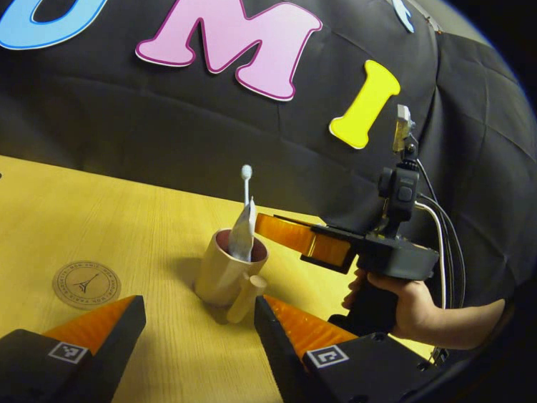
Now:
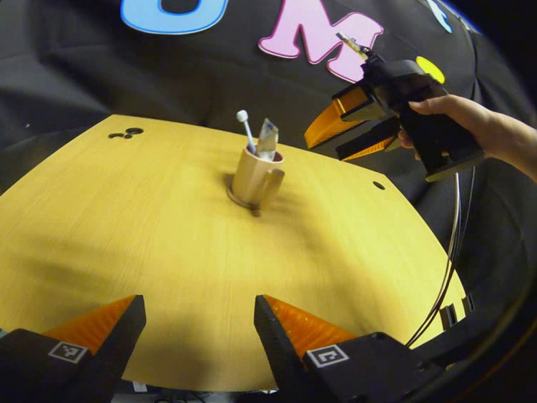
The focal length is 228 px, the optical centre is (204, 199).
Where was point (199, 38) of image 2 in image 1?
[68, 50]
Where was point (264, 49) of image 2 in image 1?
[143, 57]
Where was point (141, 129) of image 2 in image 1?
[0, 175]
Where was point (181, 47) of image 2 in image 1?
[46, 65]
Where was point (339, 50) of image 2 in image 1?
[254, 52]
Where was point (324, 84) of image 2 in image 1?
[229, 101]
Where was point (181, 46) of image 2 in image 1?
[46, 64]
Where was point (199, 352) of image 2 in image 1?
out of view
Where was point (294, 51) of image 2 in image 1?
[186, 56]
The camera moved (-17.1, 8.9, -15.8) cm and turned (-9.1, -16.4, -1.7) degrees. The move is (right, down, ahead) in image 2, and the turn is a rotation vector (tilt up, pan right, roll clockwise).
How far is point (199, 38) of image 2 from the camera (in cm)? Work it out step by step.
In image 1: (68, 50)
Lens distortion: too large to triangulate
Depth ≈ 47.8 cm
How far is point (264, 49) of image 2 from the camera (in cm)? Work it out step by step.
In image 1: (143, 57)
Lens distortion: too large to triangulate
Depth ≈ 48.7 cm
